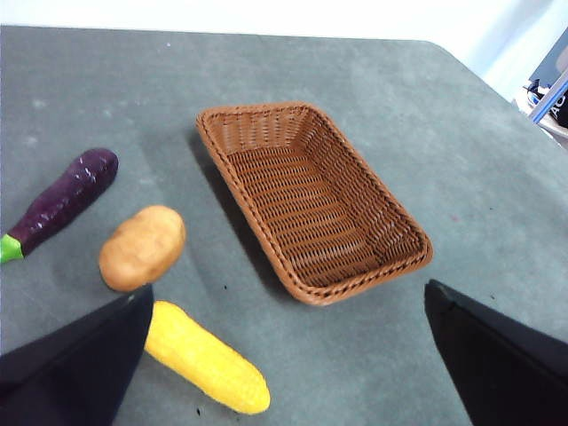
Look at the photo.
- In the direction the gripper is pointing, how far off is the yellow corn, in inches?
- 6.1 in
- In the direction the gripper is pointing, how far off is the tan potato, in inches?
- 8.4 in
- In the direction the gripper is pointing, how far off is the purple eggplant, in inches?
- 10.4 in
